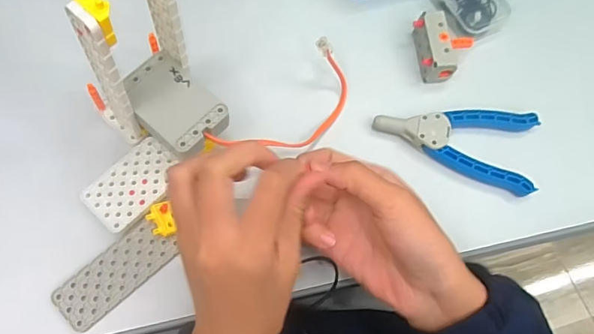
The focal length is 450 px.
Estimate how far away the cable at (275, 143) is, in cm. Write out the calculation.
Endpoints: (210, 145), (331, 47)
True size ≈ 12.3 cm
Apparent size = √((331 − 210)² + (145 − 47)²) = 156 px
Depth = focal length × true size / apparent size = 450 × 12.3 / 156 = 35.5 cm
